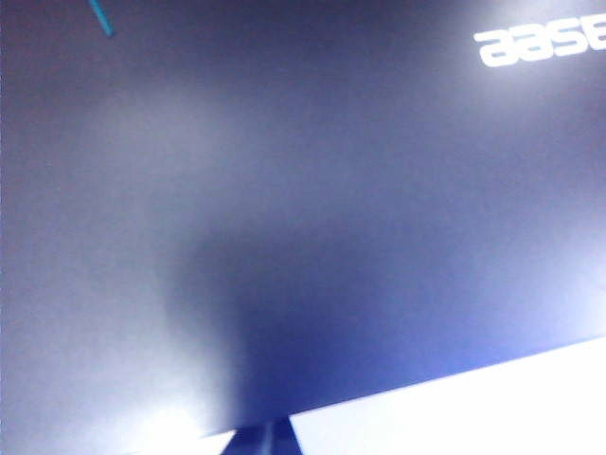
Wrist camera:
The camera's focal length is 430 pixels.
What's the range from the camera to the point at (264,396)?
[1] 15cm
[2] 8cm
[2]

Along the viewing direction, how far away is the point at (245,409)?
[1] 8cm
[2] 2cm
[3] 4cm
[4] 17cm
[1]

